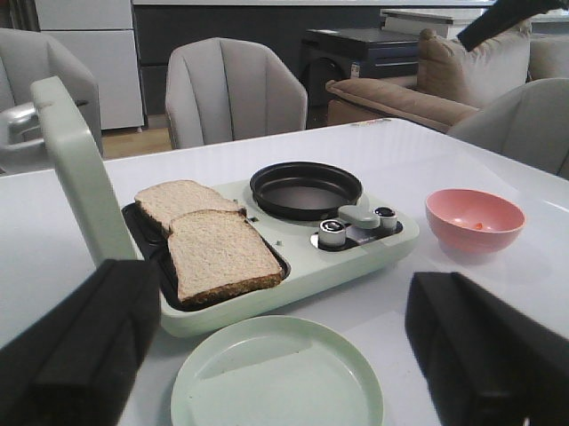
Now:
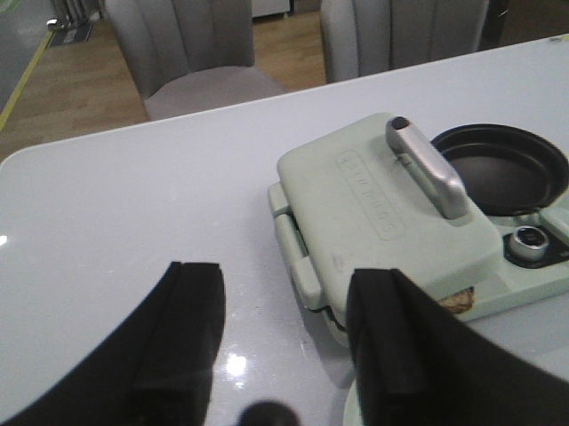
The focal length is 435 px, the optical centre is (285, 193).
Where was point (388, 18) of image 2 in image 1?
[228, 114]
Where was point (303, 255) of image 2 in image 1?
hidden
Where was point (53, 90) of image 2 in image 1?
out of view
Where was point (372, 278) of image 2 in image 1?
on the gripper
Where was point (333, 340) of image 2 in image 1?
[165, 343]
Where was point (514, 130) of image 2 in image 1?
[320, 165]
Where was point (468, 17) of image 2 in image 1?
[292, 115]
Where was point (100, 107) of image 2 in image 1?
out of view
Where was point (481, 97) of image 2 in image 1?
[301, 158]
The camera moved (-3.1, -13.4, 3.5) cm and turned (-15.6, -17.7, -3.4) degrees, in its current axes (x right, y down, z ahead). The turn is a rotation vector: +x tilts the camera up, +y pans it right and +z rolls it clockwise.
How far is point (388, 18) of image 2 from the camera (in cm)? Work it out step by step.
Match in image 1: (228, 114)
Lens distortion: small
Without the rotation = (228, 114) rotated by (15.6, 17.7, 3.4) degrees = (375, -20)
Shift in y = -20 - 18 = -38 px
Pixels from centre = -20 - 193 = -213 px
Depth = (focal length * move down - pixels from centre * move ahead) / shift = (435 * (-13.4) - (-213) * 3.5) / (-38) = (-5829 - (-745.5)) / (-38) = -5083.5 / (-38) = 133.8 cm
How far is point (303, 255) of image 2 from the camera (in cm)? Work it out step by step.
Match in image 1: hidden, so can't triangulate
Estimated depth ≈ 45.2 cm
